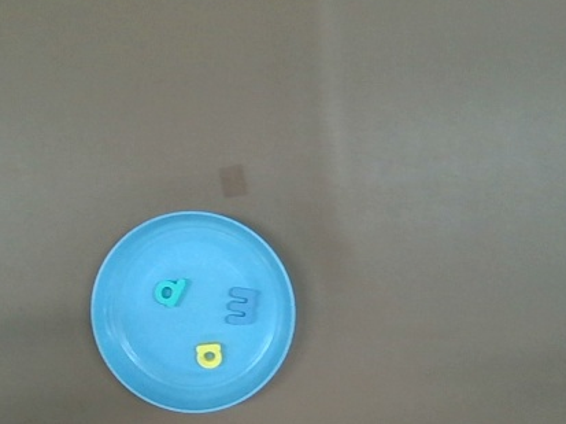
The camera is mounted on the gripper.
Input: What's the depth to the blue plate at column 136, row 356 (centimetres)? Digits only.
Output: 53.9
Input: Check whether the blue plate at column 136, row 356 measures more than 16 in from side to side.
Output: No.
